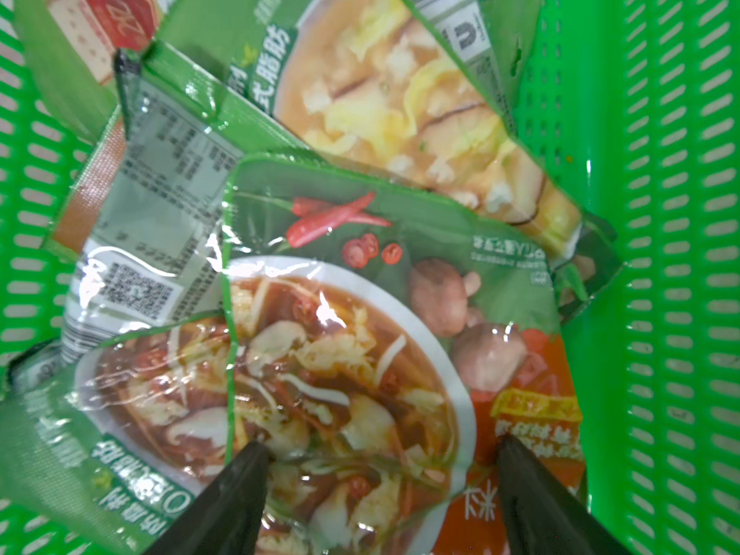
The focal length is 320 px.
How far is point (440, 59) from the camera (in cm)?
7.9
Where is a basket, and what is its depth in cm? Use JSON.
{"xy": [674, 110], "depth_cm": 10.9}
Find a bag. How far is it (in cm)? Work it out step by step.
Location: (323, 243)
Opposite edges: (234, 361), (565, 354)
Size in pixels = √((565 − 234)² + (361 − 354)²) = 331 px
Actual size ≈ 8.2 cm
Distance = focal length × actual size ÷ size in pixels = 320 × 8.2 ÷ 331 = 7.9 cm
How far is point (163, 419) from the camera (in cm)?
8.4
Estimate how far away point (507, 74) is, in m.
0.132
